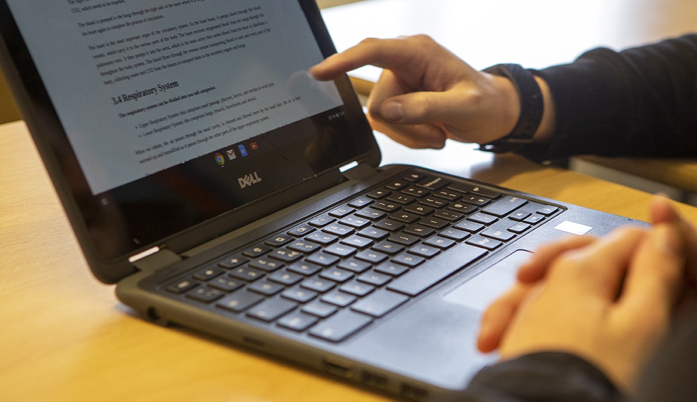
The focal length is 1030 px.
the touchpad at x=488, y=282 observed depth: 598 millimetres.
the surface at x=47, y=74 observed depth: 614 millimetres.
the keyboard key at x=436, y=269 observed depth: 608 millimetres.
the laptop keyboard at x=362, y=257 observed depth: 619 millimetres.
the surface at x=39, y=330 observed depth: 596 millimetres.
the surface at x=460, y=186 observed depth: 731 millimetres.
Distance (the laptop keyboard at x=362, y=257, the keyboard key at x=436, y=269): 45 millimetres.
